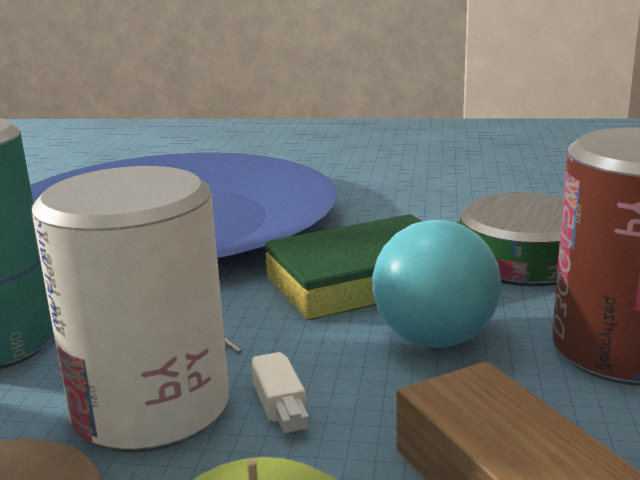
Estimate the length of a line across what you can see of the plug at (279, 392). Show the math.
Physical size ≈ 1.9 cm
Endpoints: (261, 400), (300, 384)
Size in the image = sqrt((300 - 261)^2 + (400 - 384)^2) = 42 px
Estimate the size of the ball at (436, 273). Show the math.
Physical size ≈ 6.4 cm
Endpoints: (436, 220), (436, 347)
Size in the image = 347 - 220 = 127 px
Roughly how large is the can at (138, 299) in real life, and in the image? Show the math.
Physical size ≈ 12.6 cm
Endpoints: (115, 168), (165, 447)
Size in the image = sqrt((165 - 115)^2 + (447 - 168)^2) = 283 px
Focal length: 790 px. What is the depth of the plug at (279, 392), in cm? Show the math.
Depth = focal length * physical size / size in the image = 790 * 1.9 / 42 = 35.7 cm
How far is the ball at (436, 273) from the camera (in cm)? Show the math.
Depth = focal length * physical size / size in the image = 790 * 6.4 / 127 = 39.8 cm
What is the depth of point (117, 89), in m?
3.105
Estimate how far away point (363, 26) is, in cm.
278.3
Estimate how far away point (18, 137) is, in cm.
39.7
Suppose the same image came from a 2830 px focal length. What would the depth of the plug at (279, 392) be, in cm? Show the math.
Depth = focal length * physical size / size in the image = 2830 * 1.9 / 42 = 128.0 cm
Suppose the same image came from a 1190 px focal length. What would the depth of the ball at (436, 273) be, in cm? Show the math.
Depth = focal length * physical size / size in the image = 1190 * 6.4 / 127 = 60.0 cm
